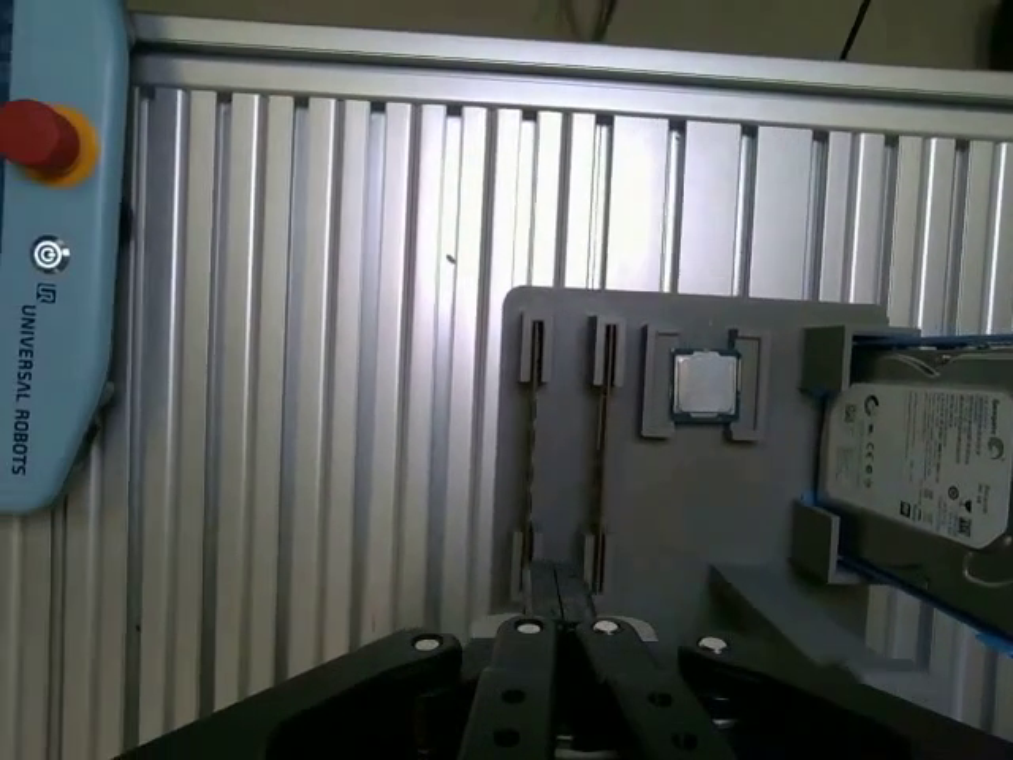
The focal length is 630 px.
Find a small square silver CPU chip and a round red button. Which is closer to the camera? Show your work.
Small square silver CPU chip: pixel (705, 376), depth ~ 31.8 cm
Round red button: pixel (40, 141), depth ~ 26.6 cm
Depths: 26.6 < 31.8
Closer to the camera: round red button
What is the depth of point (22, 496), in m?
0.295
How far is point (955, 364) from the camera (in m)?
0.240
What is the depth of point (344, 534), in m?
0.335
